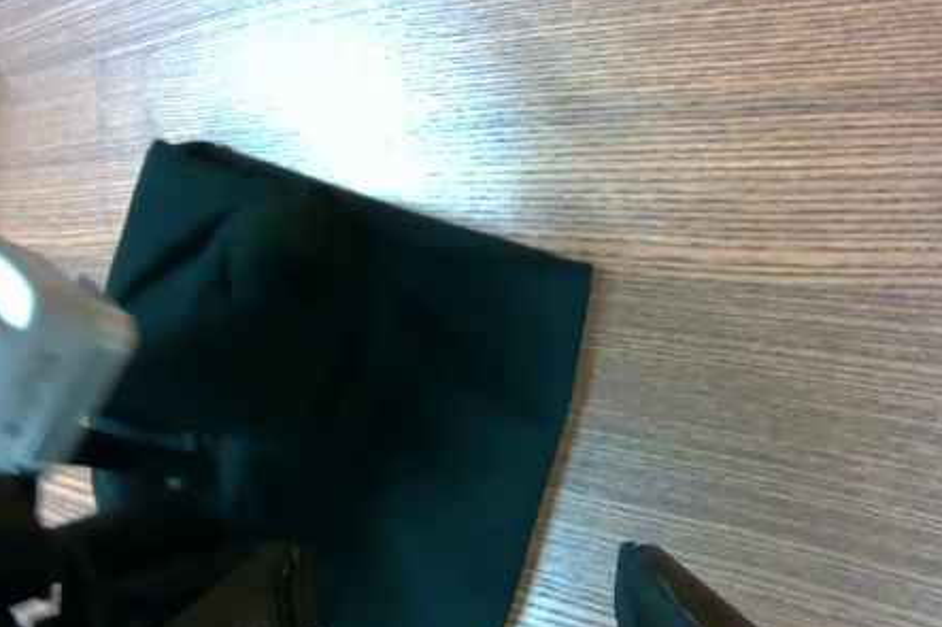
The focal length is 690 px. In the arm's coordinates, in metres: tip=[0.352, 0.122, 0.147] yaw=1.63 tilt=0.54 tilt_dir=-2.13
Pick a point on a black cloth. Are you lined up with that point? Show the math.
Black cloth: at (364, 332)
Where the gripper would land: (669, 371)
Offset right in the image ≈ -0.122 m
Offset up in the image ≈ 0.005 m
Image right, in the arm's axes = (cos(yaw), sin(yaw)) = (cos(1.63), sin(1.63)) = (-0.059, 0.998)
Image up, in the arm's axes = (-sin(yaw), cos(yaw)) = (-0.998, -0.059)
Move = offset right × image right + offset up × image up = -0.122 × (-0.059, 0.998) + 0.005 × (-0.998, -0.059) = (0.002, -0.122) m
New position = tip + move = (0.352, 0.122) + (0.002, -0.122) = (0.354, 0.000) m
Distance to move = √(0.002² + (-0.122)²) = 0.122 m
Lined up (within 0.02 m)? 0.122 ≥ 0.02, so no
